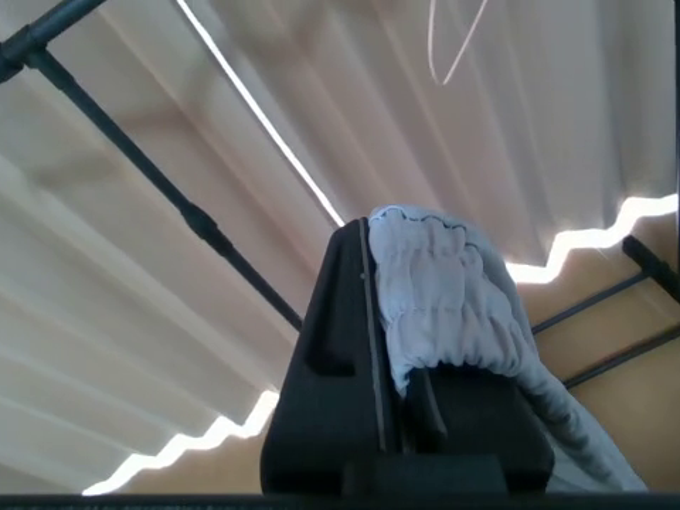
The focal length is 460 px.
Q1. From this vantage point, how far off is pixel (320, 216)? Report lengths in centimeters. Format: JSON
A1. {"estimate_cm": 107.0}

Q2. Is pixel (174, 323) more distant from the camera than 200 cm? Format: JSON
A2. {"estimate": false}

Q3. When you look at this photo, can you tell me which of the two, pixel (105, 129) or pixel (381, 126), is positioned farther away from the camera that took it? Format: JSON
A3. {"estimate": "pixel (381, 126)"}

Q4. Range to pixel (251, 177)? Report lengths in centimeters. Format: JSON
A4. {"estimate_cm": 99.4}

Q5. Depth of pixel (157, 63) from the viewer? Report lengths in centimeters. Format: JSON
A5. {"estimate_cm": 80.5}

Q6. At what distance from the camera does pixel (268, 74) appear? Report lengths in centimeters. Format: JSON
A6. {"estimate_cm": 84.8}

Q7. how far pixel (105, 129) from pixel (157, 63)
Report lengths in centimeters. Format: JSON
A7. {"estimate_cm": 23.3}

